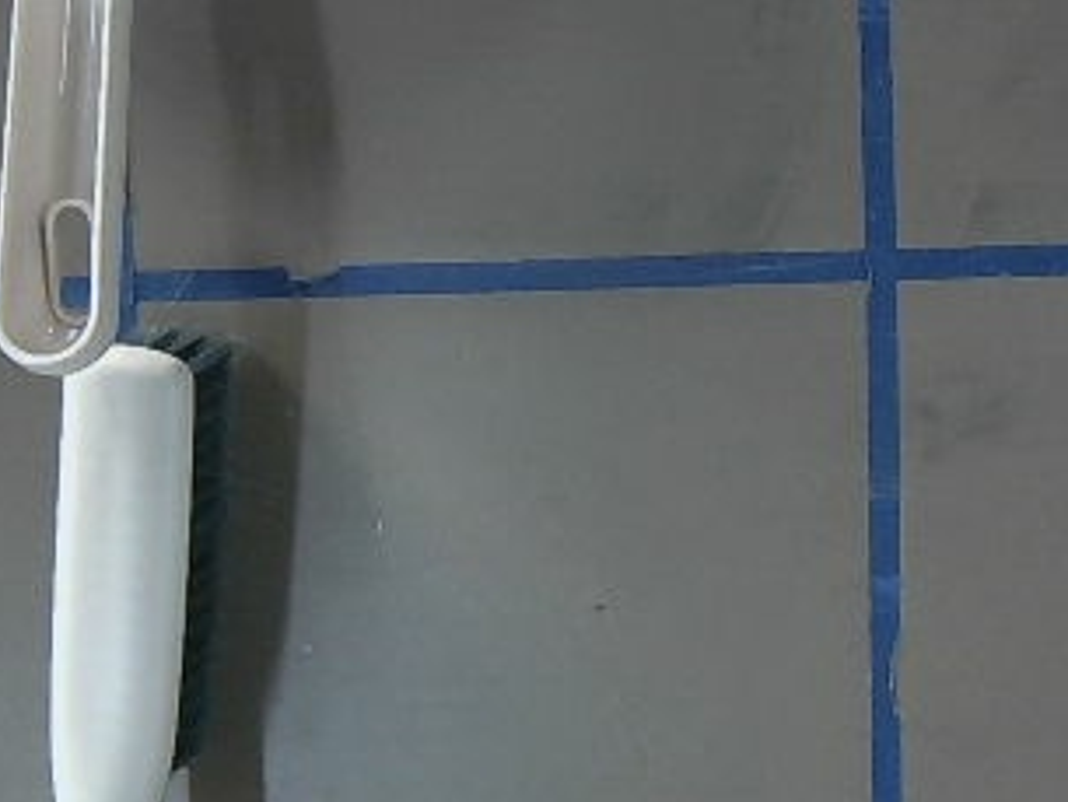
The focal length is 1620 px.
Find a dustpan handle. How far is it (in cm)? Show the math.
Pixel: (61, 211)
Opposite edges: (5, 146), (124, 150)
Apparent size = sqrt((124 - 5)^2 + (150 - 146)^2) = 119 px
Real size: about 3.3 cm
Distance = focal length * real size / apparent size = 1620 * 3.3 / 119 = 44.9 cm
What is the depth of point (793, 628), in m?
0.528
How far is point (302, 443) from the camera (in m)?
0.526
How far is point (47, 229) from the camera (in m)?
0.453
